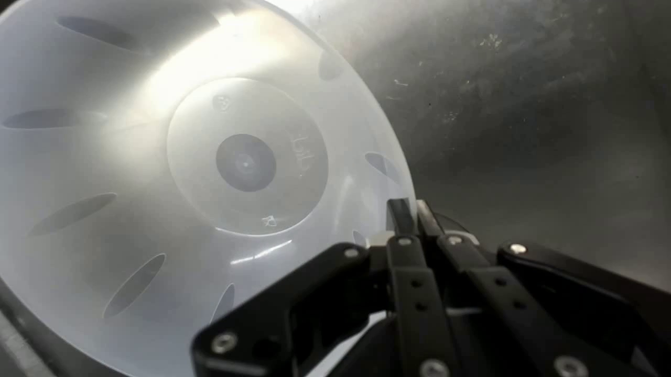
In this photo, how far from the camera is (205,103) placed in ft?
0.760

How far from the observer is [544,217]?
25.1 cm

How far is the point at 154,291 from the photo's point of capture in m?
0.223

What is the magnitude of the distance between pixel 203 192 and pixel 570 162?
0.763ft

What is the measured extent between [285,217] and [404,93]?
0.370ft

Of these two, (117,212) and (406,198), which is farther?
(117,212)

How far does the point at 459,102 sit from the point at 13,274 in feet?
0.849

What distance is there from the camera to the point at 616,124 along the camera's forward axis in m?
0.226

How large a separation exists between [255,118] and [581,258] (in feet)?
0.759

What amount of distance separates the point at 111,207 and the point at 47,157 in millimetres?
41

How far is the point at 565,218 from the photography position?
9.70 inches

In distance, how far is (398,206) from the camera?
15.4 cm

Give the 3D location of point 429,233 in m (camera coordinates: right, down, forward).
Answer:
(0.032, 0.017, 0.135)

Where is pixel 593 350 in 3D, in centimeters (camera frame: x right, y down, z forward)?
(4.9, 3.2, 7.3)

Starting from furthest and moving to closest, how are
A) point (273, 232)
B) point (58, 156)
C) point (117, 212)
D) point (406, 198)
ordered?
point (273, 232)
point (117, 212)
point (58, 156)
point (406, 198)

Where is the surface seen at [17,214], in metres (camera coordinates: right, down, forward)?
(-0.160, 0.015, 0.190)

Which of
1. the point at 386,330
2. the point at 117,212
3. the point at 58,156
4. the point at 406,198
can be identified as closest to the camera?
the point at 386,330

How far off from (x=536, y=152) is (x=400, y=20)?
0.118m

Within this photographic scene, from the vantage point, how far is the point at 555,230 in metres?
0.252

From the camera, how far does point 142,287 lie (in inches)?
8.72

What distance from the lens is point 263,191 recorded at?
252 mm

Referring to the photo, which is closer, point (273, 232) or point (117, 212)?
point (117, 212)
